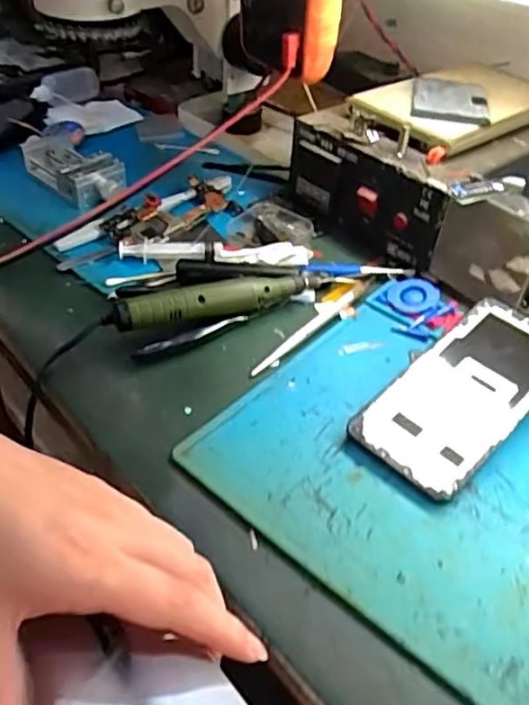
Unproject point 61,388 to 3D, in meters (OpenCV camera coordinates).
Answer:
(-0.138, 0.024, 0.426)

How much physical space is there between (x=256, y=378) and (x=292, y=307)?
88 mm

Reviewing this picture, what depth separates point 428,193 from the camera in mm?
474

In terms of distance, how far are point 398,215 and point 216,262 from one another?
0.150 metres

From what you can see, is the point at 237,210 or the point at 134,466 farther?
the point at 237,210

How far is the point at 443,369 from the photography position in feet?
1.359

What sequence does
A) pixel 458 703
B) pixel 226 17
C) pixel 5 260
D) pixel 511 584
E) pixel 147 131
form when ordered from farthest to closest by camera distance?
pixel 147 131 → pixel 226 17 → pixel 5 260 → pixel 511 584 → pixel 458 703

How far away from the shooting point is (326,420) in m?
0.404

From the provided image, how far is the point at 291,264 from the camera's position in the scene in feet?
1.668

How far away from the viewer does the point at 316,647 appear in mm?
302

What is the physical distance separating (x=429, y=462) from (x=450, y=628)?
94 millimetres

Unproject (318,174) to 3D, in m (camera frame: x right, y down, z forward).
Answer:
(0.048, -0.156, 0.548)

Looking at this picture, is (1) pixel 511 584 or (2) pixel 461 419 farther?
(2) pixel 461 419

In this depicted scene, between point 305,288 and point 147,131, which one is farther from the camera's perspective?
point 147,131

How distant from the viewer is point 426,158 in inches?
19.38

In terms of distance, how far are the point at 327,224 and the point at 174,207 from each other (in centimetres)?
14.1

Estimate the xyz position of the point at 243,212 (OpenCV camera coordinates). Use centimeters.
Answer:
(-1.9, -12.5, 56.0)

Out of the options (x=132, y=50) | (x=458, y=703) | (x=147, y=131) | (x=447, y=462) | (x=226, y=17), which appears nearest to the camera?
(x=458, y=703)

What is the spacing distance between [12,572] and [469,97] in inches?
19.59

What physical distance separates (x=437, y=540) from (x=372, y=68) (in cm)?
63.0

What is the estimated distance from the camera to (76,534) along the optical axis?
9.95 inches

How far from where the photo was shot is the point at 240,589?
32.6 centimetres

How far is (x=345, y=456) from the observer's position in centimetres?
38.0
